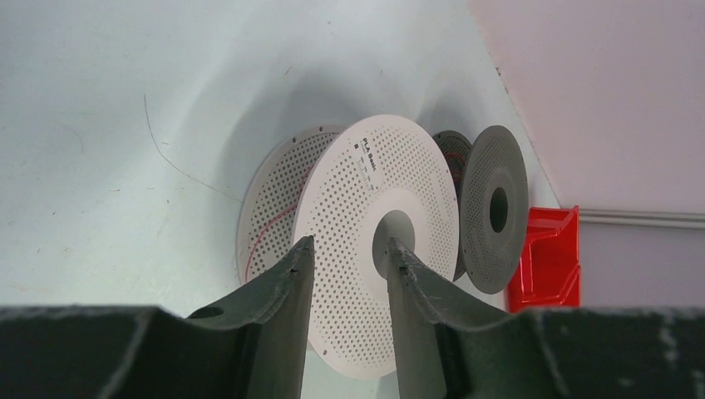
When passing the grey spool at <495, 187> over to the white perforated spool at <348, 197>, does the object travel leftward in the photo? Yes
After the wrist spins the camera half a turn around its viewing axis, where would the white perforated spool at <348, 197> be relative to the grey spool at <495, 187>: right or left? Right
